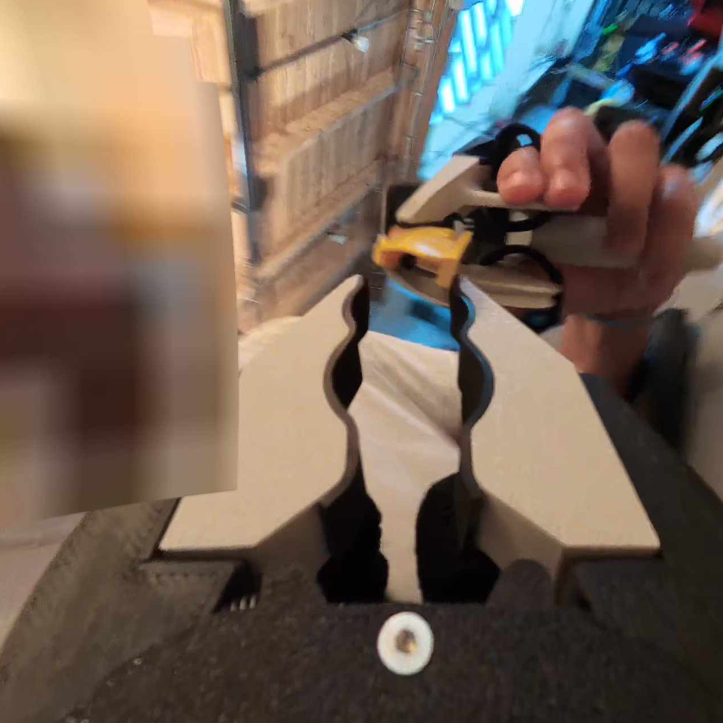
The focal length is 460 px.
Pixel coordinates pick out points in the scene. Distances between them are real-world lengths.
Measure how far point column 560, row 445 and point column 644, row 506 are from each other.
0.6 in

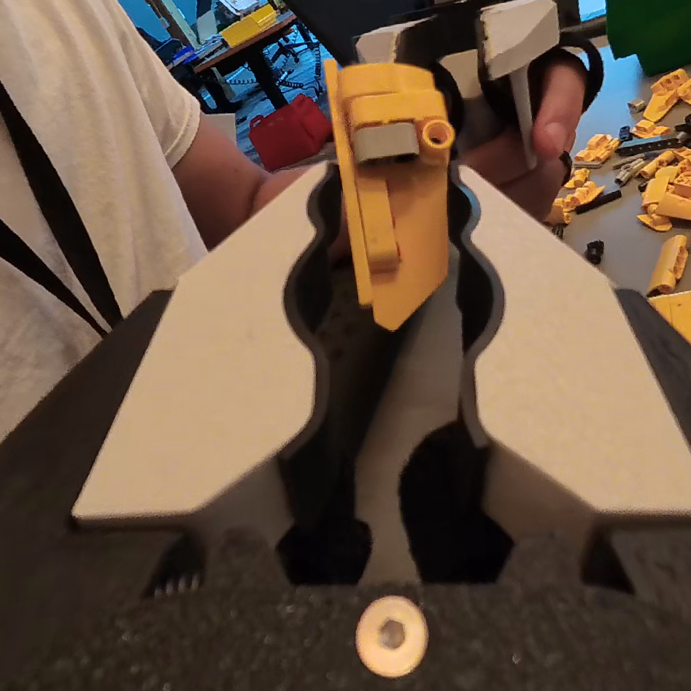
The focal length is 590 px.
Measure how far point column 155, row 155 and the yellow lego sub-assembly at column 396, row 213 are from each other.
11.5 in

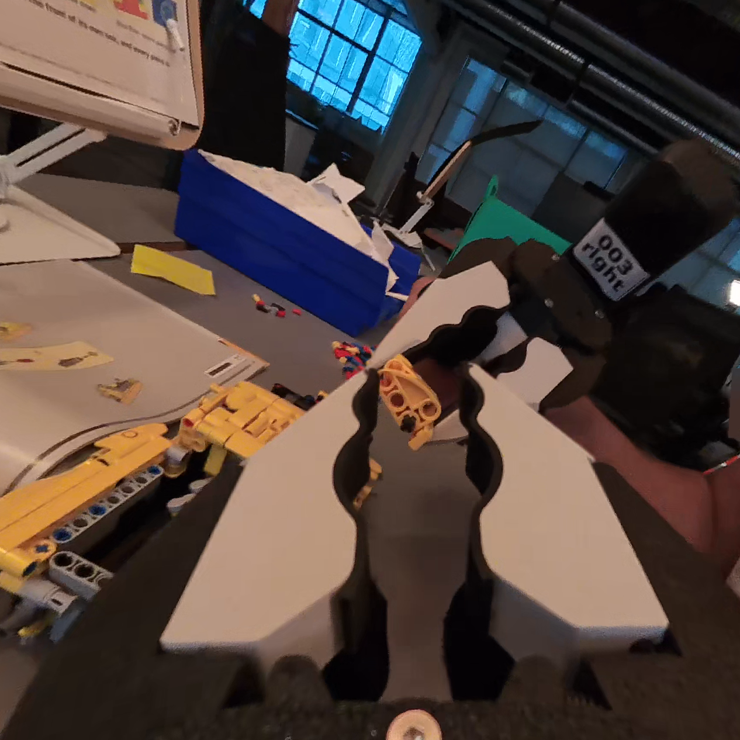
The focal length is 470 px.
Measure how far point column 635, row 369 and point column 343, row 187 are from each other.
39.7 in

